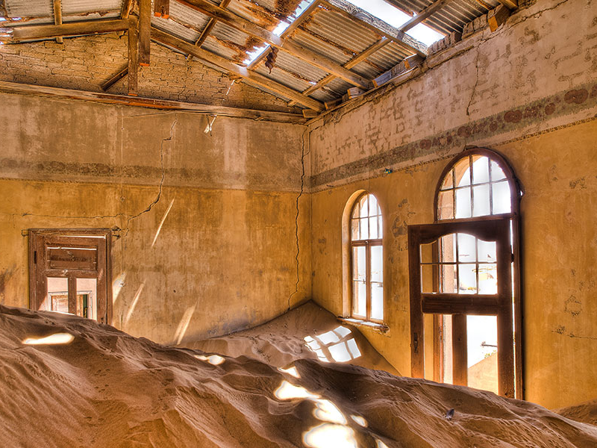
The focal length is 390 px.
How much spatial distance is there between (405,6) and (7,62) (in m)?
6.64

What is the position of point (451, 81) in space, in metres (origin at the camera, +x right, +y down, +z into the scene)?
(2.17, -2.01, 5.53)

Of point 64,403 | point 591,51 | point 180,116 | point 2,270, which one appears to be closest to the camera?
point 64,403

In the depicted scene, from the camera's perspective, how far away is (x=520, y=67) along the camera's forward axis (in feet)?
15.4

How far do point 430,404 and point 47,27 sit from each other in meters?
7.85

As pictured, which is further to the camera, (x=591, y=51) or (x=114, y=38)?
(x=114, y=38)

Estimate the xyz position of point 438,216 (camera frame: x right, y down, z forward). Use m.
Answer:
(2.01, -0.11, 5.63)

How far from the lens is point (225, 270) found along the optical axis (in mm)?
7884

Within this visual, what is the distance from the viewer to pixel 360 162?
7276 millimetres

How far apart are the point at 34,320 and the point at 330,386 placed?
2.32 m

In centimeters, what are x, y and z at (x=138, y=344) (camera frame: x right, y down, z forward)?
(-127, 96, 305)

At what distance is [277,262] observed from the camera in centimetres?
835

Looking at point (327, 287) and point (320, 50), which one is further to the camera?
point (327, 287)

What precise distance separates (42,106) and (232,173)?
359 centimetres

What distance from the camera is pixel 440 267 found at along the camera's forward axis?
5.58 metres

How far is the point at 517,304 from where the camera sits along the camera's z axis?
4.57 metres

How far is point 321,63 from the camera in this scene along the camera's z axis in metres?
6.63

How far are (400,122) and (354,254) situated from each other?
2647 millimetres

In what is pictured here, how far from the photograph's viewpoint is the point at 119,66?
23.8 ft

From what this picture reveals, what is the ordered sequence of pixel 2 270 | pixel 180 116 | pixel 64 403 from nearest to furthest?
pixel 64 403 → pixel 2 270 → pixel 180 116

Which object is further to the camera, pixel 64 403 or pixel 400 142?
pixel 400 142

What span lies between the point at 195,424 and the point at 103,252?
238 inches

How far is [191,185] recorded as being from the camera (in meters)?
7.74
